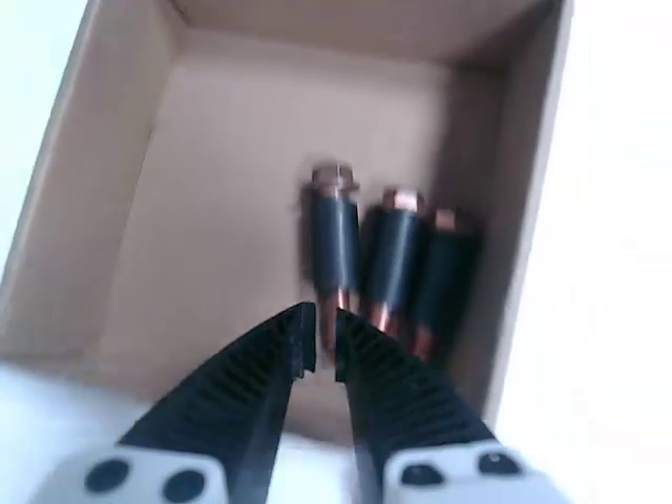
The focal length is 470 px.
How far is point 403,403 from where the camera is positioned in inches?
3.78

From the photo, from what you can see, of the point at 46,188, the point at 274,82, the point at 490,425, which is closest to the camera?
the point at 490,425

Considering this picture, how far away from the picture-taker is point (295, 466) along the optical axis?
17.9cm

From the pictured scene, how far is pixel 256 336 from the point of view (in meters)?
0.118

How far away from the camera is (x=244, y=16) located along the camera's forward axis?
19.9 cm

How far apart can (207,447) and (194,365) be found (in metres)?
0.110

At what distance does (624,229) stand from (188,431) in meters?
0.171

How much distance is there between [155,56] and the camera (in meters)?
0.196

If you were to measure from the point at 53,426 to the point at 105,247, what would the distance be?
0.074 meters

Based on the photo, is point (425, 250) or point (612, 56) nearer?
point (425, 250)

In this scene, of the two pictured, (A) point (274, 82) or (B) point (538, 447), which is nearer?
(B) point (538, 447)

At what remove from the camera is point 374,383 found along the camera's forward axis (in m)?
0.104

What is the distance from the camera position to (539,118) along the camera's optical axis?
5.45 inches

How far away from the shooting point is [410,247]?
0.172 m

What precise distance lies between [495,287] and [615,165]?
8.9cm

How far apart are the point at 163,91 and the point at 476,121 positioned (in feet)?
0.436

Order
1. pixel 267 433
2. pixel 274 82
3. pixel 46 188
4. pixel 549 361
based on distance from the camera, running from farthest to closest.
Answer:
pixel 274 82 → pixel 549 361 → pixel 46 188 → pixel 267 433

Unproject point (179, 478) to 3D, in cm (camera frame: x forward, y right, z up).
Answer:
(7.4, -2.6, -3.5)

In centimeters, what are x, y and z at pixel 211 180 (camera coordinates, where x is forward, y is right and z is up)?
(19.7, -5.5, 3.0)

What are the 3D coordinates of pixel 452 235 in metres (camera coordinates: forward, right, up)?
(0.167, 0.038, 0.006)

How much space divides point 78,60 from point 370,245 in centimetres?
11.8

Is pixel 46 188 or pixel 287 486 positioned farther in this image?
pixel 287 486

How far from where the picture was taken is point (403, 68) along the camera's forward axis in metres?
0.197
